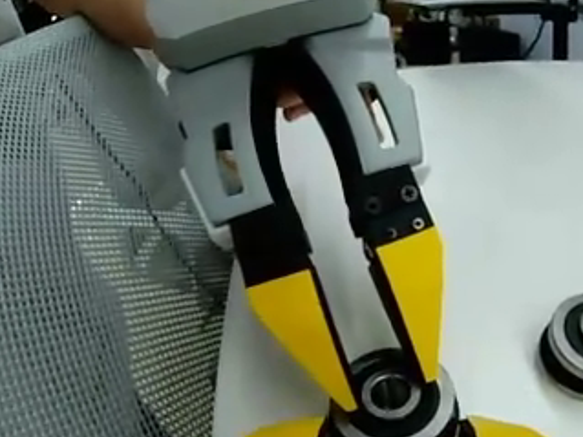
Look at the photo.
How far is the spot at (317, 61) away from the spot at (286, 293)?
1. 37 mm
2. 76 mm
2. 76 mm
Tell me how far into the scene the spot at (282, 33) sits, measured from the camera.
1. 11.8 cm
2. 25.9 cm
1. 11.8 cm
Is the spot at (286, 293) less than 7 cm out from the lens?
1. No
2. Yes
1. No
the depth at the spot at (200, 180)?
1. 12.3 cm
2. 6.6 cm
1. 12.3 cm
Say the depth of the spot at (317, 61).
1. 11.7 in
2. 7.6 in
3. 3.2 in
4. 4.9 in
4. 4.9 in
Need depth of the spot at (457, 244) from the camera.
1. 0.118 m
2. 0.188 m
2. 0.188 m
